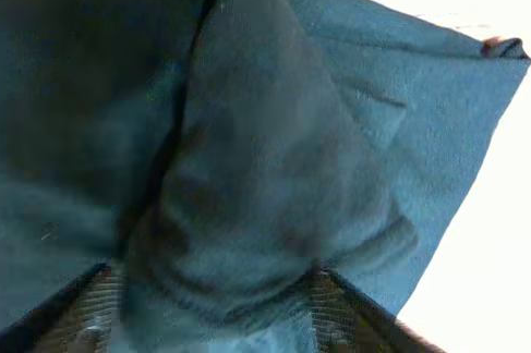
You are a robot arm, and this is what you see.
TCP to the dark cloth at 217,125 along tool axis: 4cm
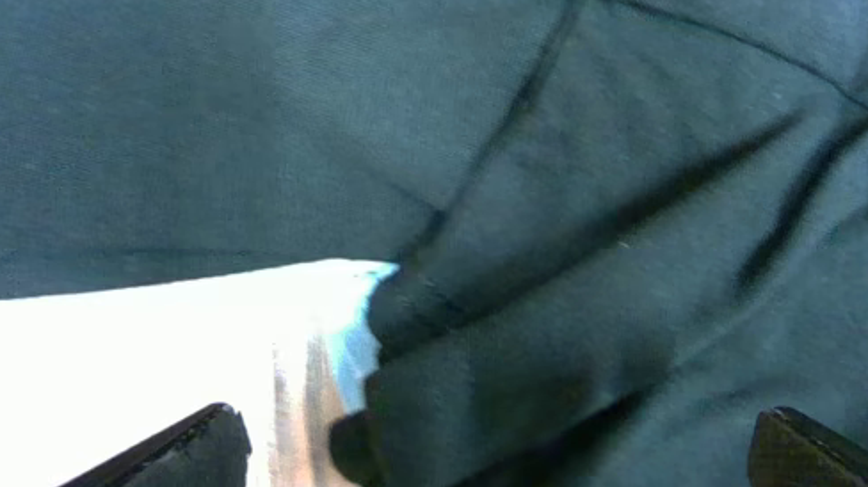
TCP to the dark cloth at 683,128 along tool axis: 5cm
